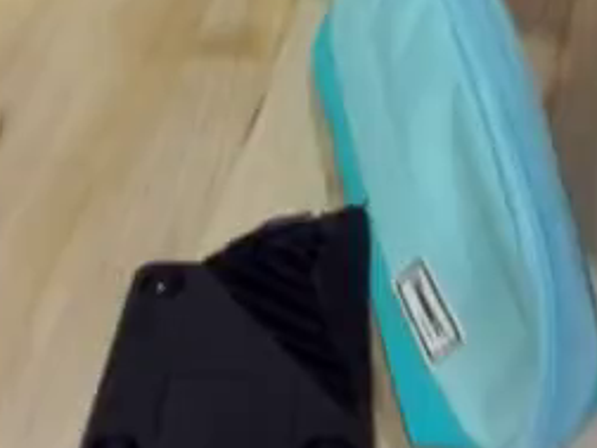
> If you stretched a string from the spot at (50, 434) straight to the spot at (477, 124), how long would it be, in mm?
203
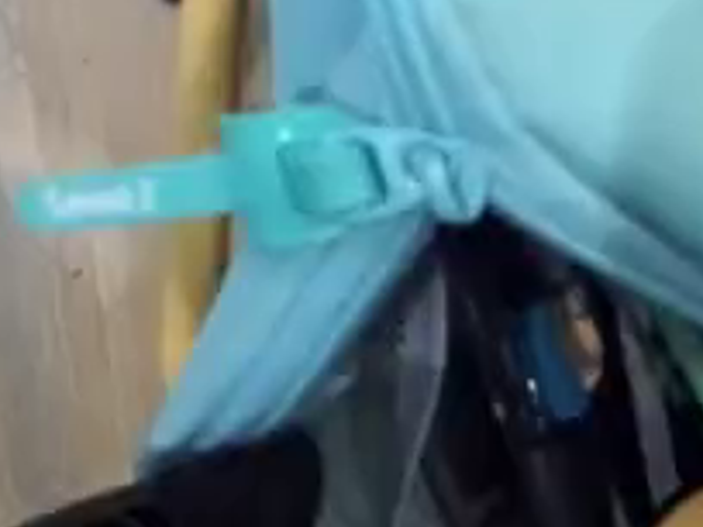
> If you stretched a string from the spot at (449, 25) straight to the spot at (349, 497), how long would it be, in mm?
85
